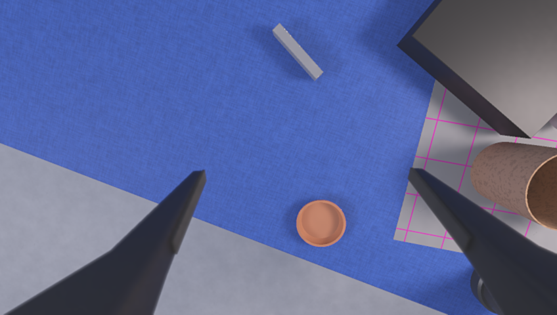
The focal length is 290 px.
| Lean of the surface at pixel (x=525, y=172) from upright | 0 degrees |
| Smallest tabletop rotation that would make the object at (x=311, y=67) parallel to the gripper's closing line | 48 degrees |
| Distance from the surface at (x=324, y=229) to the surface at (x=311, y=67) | 24 cm |
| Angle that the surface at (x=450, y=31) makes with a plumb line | 90 degrees |
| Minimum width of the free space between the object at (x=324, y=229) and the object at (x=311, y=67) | 17 cm |
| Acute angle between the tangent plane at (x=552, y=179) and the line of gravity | 1 degree |
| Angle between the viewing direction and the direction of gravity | 10 degrees |
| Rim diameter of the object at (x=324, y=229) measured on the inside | 7 cm |
